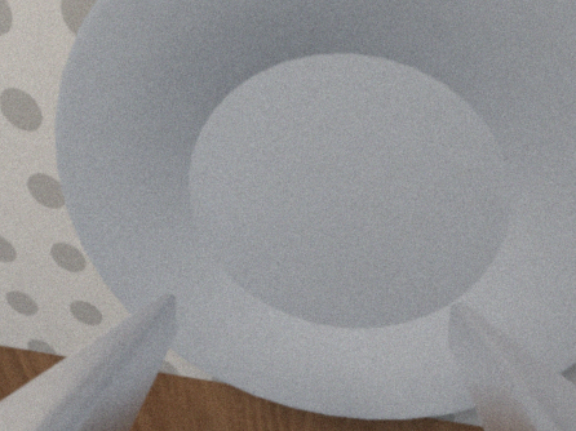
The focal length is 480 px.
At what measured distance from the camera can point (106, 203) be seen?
181 millimetres

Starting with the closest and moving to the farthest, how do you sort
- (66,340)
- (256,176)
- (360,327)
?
(256,176)
(360,327)
(66,340)

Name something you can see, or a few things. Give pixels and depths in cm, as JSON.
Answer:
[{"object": "plate", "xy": [355, 170], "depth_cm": 16.4}]

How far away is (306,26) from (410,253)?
0.290ft

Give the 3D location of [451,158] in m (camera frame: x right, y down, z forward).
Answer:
(0.053, -0.019, 0.154)

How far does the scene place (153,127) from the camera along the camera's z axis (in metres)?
0.16

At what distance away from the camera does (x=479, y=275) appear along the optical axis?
0.18 meters

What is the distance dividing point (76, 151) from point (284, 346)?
0.12 m

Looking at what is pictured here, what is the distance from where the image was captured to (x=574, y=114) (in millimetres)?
132

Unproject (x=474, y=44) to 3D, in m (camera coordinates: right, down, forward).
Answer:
(0.051, -0.046, 0.130)

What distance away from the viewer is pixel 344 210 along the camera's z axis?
0.17m

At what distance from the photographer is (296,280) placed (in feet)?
0.65

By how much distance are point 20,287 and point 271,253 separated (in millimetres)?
136

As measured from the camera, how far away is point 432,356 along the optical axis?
0.643 feet

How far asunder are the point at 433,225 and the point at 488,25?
0.07 metres

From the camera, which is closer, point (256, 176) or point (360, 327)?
point (256, 176)

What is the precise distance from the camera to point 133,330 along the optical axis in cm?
9.5
